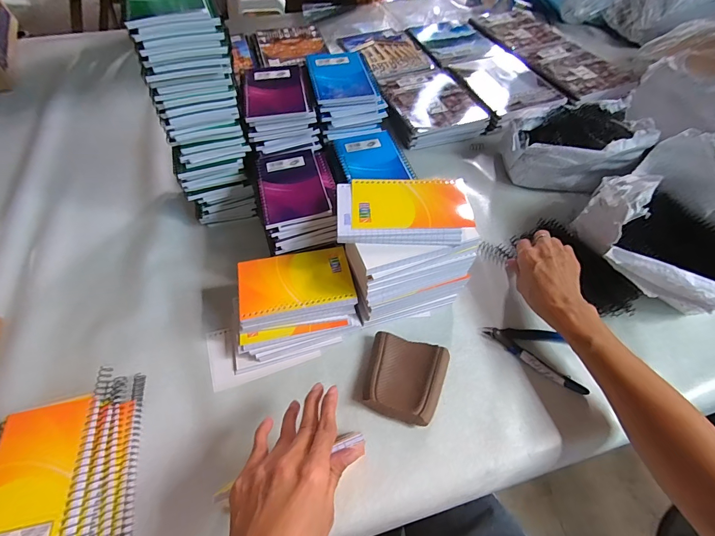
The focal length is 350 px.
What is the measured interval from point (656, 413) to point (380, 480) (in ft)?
0.875

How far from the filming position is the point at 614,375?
34.8cm

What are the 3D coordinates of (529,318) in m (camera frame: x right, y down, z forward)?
(0.227, 0.066, 0.459)

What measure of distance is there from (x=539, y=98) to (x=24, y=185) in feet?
3.155

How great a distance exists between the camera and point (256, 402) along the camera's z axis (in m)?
0.396

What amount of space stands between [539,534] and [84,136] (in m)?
1.514

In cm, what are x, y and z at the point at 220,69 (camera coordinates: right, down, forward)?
(-15.7, -22.8, 39.9)

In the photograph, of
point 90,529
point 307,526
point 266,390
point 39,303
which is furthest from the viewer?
point 39,303

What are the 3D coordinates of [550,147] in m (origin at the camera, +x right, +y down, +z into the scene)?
(0.294, -0.183, 0.528)

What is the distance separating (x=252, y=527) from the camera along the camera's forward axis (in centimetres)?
23.6

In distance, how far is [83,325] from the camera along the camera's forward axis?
44.5 cm

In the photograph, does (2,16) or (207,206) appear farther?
(2,16)

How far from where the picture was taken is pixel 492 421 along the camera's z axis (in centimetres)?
38.3

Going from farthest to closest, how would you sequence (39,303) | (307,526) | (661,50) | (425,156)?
(661,50)
(425,156)
(39,303)
(307,526)

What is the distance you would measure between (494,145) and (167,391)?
0.667 meters

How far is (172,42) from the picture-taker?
0.365 m

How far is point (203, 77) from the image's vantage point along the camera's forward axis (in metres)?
0.398

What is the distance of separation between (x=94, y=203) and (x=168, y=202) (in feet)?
0.386

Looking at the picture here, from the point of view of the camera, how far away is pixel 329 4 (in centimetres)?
111.0

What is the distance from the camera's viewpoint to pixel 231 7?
1.873 metres

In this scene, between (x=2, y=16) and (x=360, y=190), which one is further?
(x=2, y=16)

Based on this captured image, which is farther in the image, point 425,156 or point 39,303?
point 425,156

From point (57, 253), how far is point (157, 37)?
36.1 centimetres
